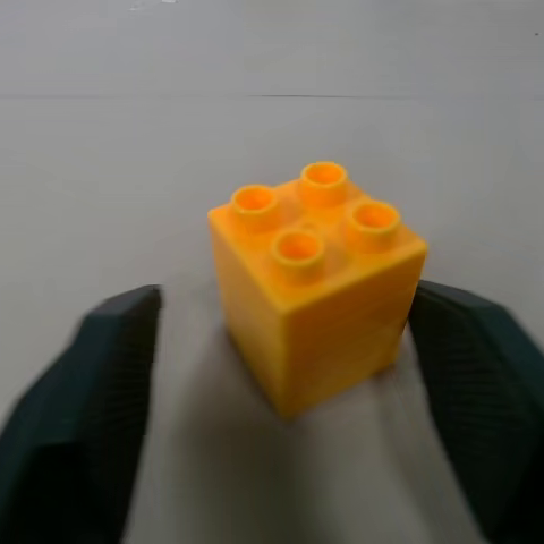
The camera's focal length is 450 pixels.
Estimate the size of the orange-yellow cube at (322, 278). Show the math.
True size ≈ 4.6 cm
Endpoints: (273, 188), (373, 371)
Apparent size = √((373 - 273)² + (371 - 188)²) = 209 px
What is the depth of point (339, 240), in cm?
8.2
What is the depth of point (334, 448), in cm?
9.2
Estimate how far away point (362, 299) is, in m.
0.080
